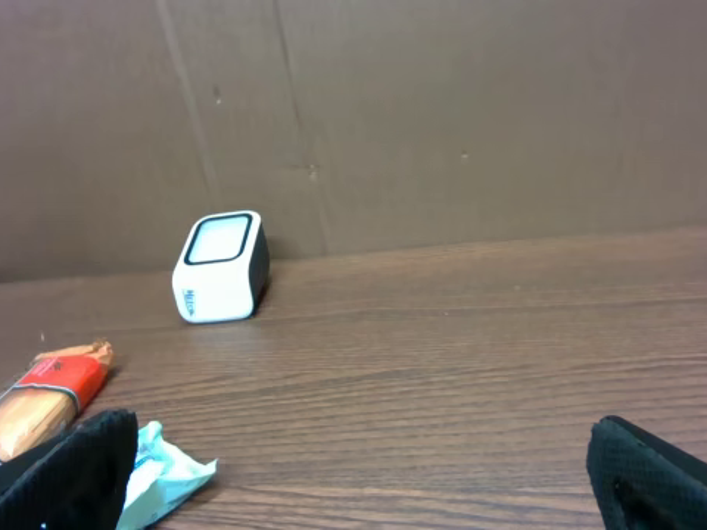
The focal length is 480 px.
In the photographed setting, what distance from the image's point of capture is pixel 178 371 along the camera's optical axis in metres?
0.47

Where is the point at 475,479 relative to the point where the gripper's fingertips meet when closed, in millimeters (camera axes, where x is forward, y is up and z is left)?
(203, -100, -75)

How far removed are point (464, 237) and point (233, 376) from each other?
1.130 ft

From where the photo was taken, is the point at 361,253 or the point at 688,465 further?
the point at 361,253

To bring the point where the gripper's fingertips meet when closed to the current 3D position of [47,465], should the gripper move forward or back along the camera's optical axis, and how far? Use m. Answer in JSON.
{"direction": "back", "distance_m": 0.023}

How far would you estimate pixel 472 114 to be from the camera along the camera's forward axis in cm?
55.8

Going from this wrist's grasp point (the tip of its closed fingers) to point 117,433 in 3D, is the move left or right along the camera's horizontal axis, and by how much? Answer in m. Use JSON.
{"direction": "left", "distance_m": 0.046}

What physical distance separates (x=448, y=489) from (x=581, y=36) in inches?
18.75

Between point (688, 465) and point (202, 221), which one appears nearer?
point (688, 465)

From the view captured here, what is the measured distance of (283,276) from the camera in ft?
2.06

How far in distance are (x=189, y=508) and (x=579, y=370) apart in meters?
0.30

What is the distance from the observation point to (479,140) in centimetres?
57.0

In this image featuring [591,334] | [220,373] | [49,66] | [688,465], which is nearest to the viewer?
[688,465]

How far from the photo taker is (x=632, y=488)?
79 mm

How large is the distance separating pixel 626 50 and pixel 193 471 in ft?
1.87

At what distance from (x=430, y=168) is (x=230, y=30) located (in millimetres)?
291

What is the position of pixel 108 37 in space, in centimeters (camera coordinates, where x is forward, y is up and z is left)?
(59.7, 28.5, 30.6)

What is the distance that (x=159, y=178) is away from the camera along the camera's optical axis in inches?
26.39

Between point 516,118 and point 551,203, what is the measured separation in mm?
116

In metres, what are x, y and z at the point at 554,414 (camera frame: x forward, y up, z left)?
(0.334, -0.106, -0.142)

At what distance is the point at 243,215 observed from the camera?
0.59 metres

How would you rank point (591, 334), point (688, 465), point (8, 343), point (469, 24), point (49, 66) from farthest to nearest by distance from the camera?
point (49, 66), point (8, 343), point (469, 24), point (591, 334), point (688, 465)

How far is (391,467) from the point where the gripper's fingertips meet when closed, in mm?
246

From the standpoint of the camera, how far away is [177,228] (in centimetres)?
70.0

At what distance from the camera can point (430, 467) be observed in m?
0.31

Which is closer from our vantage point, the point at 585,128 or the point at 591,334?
the point at 591,334

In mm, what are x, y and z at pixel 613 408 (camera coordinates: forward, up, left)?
(329, -100, -182)
